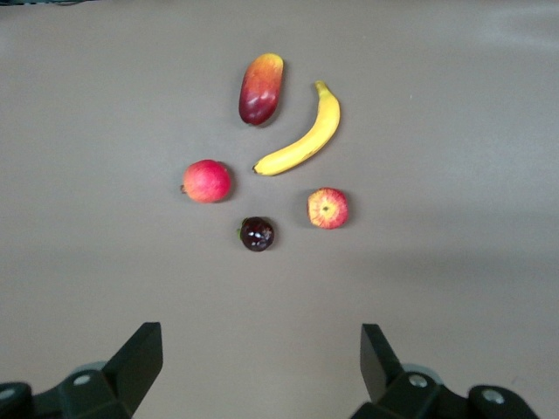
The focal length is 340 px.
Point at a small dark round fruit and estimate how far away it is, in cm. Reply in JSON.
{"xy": [257, 231], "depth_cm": 57.5}
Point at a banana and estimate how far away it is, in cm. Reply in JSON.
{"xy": [284, 159], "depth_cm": 57.0}
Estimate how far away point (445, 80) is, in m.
0.563
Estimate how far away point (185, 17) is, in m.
0.608
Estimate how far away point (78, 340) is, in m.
0.695
